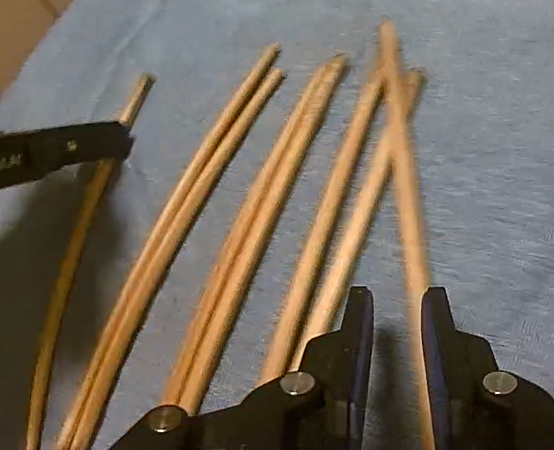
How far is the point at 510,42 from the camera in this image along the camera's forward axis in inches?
6.35

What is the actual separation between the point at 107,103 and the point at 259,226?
143 mm

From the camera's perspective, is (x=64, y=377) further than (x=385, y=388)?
Yes

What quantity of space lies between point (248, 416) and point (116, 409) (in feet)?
0.411

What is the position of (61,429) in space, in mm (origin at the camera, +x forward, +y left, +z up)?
(179, 112, -99)

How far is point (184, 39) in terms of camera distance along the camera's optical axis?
240 millimetres

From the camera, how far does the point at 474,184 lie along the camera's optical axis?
0.484 ft

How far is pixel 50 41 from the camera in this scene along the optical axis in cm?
31.5

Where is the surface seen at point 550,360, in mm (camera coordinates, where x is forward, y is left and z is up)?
(117, -85, -47)

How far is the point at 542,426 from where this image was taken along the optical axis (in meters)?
0.060

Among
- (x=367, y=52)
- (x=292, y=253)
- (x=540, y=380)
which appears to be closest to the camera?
(x=540, y=380)

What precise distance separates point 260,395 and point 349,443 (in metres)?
0.020

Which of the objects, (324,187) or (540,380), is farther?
(324,187)

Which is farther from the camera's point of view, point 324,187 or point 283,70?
point 283,70

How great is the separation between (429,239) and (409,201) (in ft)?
0.050

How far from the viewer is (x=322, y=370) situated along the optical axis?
3.60 inches

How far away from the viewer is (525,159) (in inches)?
5.61

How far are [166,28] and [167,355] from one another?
0.632 feet

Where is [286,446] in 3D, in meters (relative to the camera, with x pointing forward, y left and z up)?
(0.069, 0.000, -0.038)

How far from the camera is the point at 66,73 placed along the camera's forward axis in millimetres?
281

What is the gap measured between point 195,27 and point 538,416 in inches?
9.97

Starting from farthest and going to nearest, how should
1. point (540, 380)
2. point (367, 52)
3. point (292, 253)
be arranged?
point (367, 52) → point (292, 253) → point (540, 380)

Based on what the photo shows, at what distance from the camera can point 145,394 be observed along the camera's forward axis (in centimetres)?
16.9
